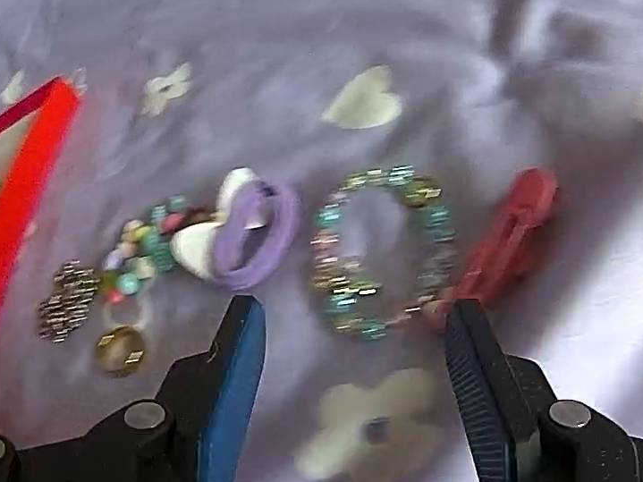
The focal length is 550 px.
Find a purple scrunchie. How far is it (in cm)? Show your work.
Location: (259, 194)
Endpoints: (225, 221), (285, 250)
Span in the image = sqrt((285 - 225)^2 + (250 - 221)^2) = 67 px
Physical span ≈ 2.7 cm
Distance = focal length * physical span / span in the image = 550 * 2.7 / 67 = 22.2 cm
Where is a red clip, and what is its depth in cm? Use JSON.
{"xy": [503, 255], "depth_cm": 16.2}
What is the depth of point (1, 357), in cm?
24.2
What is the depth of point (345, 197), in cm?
21.6
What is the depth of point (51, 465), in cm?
6.8
